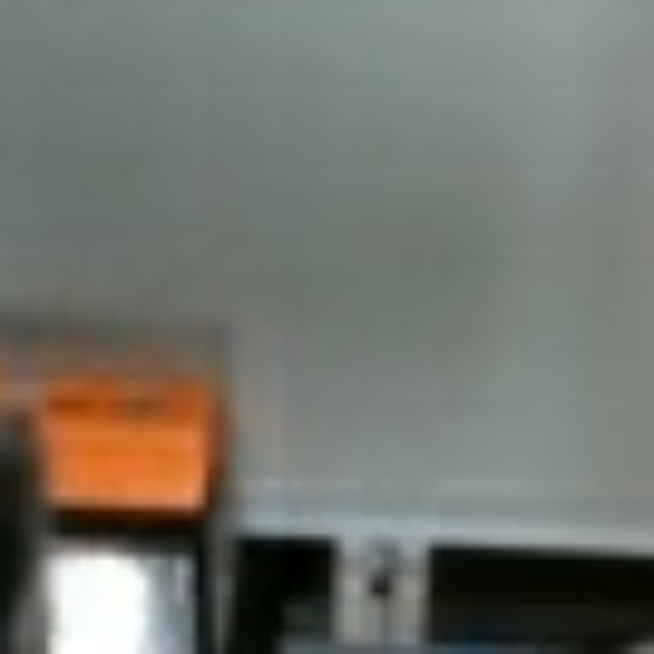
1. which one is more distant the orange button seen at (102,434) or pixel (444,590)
Pixel (444,590)
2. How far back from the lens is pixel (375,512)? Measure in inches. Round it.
9 in
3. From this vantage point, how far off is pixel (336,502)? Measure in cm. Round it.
23 cm
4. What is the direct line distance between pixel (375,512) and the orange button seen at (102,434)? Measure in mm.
46 mm
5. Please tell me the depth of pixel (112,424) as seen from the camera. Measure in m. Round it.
0.22 m
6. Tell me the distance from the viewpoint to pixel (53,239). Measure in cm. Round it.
22 cm
